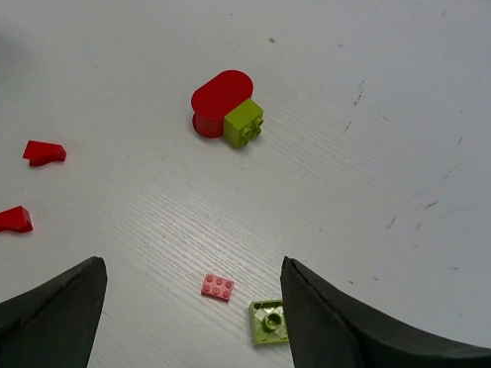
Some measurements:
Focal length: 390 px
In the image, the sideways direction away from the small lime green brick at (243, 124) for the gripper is left.
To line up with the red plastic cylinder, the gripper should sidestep right.
